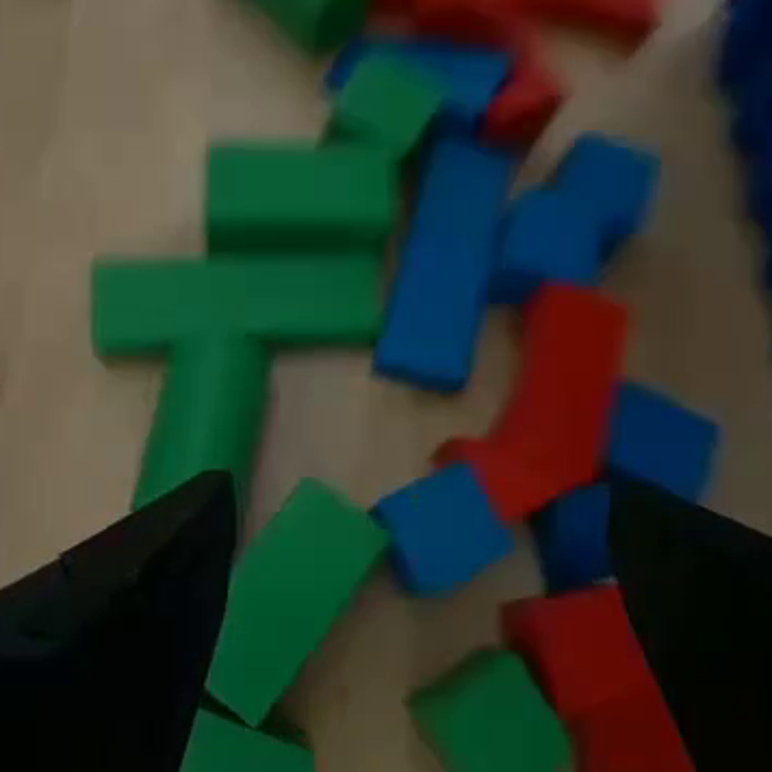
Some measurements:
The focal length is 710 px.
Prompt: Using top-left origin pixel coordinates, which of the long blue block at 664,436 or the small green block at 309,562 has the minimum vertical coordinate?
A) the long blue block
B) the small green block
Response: A)

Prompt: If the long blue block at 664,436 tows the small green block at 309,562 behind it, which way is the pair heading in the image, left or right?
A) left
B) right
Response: B)

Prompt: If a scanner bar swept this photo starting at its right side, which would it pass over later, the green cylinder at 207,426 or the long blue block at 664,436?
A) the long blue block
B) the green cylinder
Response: B)

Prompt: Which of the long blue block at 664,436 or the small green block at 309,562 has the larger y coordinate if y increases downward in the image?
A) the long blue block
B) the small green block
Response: B)

